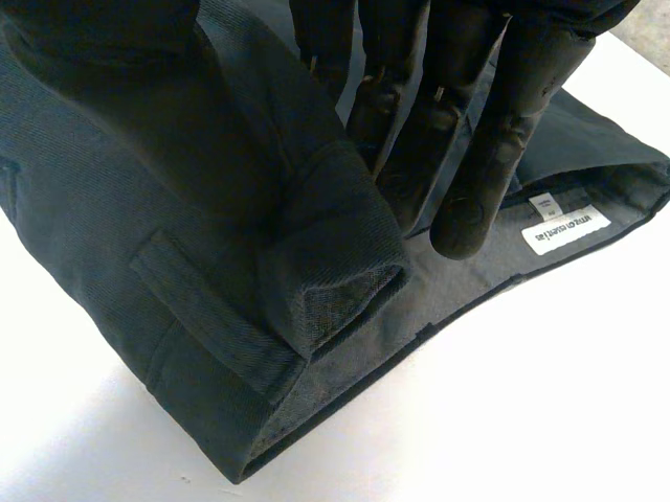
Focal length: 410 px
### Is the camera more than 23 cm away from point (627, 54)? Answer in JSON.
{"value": true}

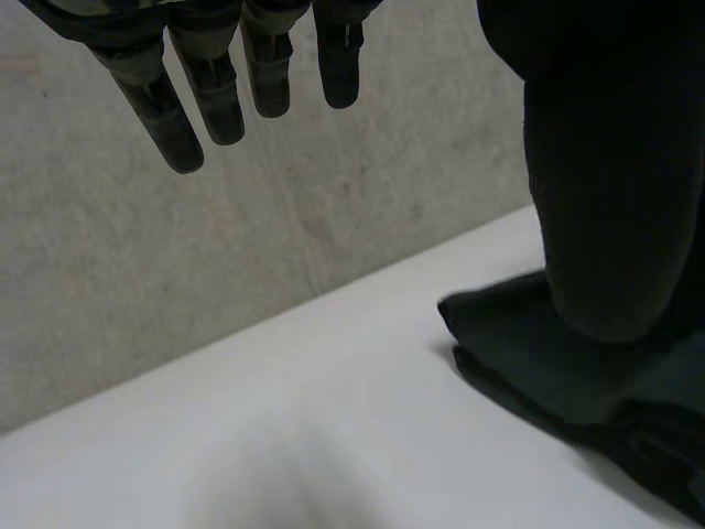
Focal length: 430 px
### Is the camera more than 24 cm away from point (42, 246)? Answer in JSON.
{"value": true}

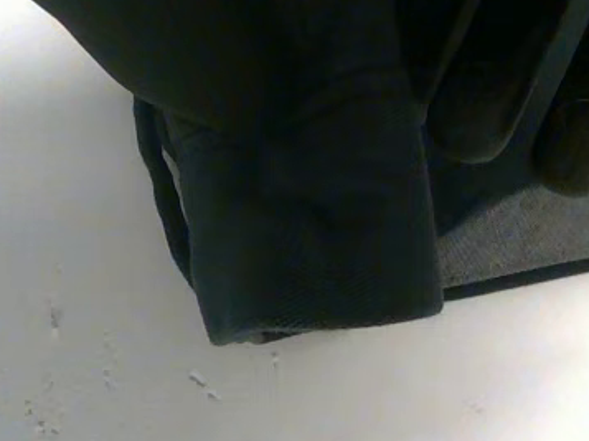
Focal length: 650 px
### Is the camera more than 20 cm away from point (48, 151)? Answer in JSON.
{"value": false}

